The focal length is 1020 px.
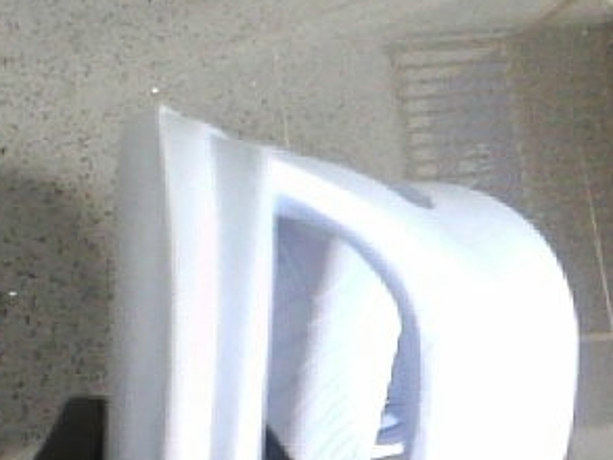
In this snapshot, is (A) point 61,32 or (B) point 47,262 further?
(A) point 61,32

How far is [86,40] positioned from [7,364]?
0.441ft

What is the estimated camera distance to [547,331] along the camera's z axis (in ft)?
0.59

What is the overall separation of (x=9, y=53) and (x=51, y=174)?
43 mm

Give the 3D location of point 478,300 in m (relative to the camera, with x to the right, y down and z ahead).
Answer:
(0.025, 0.010, 0.154)

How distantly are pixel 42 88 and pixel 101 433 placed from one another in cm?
26.8

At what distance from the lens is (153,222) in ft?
0.33

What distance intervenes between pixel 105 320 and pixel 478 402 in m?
0.23

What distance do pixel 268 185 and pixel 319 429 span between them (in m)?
0.07

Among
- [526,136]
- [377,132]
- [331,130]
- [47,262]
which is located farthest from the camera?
[526,136]

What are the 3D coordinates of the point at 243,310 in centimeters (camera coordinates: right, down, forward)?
(-0.6, 0.8, 10.0)

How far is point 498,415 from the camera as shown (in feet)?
0.53

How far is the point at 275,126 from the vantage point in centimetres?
51.3

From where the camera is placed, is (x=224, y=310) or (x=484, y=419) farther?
(x=484, y=419)

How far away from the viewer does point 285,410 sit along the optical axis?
0.562ft

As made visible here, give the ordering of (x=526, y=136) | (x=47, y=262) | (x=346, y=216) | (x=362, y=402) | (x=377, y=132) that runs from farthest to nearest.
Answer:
(x=526, y=136) → (x=377, y=132) → (x=47, y=262) → (x=362, y=402) → (x=346, y=216)

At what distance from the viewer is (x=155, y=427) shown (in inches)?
3.64

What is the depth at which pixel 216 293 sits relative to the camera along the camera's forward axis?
9.9cm

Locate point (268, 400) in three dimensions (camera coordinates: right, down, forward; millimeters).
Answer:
(-6, 28, 169)

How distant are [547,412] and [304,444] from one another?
0.04 metres

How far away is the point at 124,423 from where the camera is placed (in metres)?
0.10

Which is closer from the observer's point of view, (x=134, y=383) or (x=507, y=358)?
(x=134, y=383)

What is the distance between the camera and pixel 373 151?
24.82 inches
